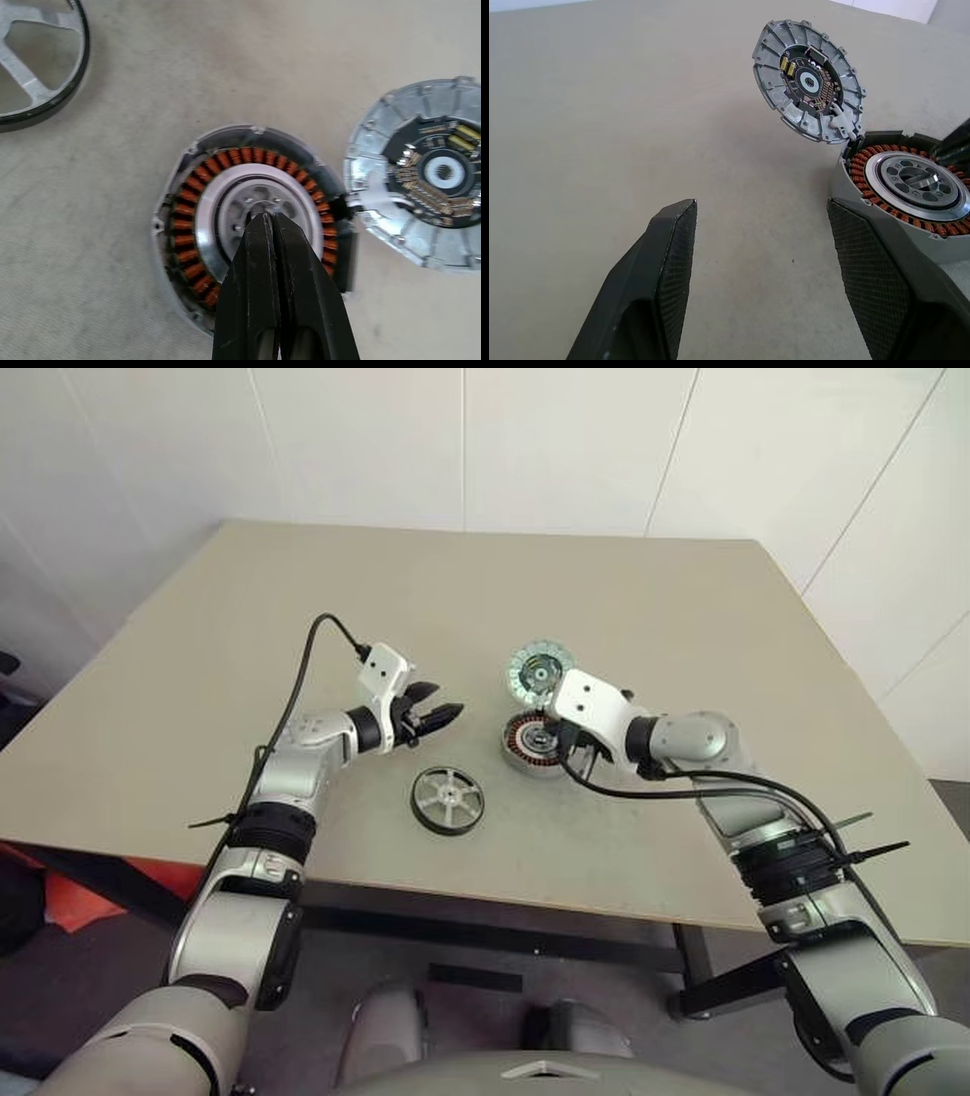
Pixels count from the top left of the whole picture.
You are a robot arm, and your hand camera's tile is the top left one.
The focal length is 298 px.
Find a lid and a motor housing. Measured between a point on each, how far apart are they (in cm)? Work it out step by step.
Lid: pixel (427, 203), depth ≈ 13.7 cm
Motor housing: pixel (235, 201), depth ≈ 12.1 cm
Gap across the image ≈ 8.9 cm
Depth gap = 13.7 - 12.1 = 1.6 cm
Total distance = sqrt(gap across the image^2 + depth gap^2) = sqrt(8.9^2 + 1.6^2) = 9.0 cm
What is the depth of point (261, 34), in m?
0.20
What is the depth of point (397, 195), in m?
0.14
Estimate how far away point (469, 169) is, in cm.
13.6
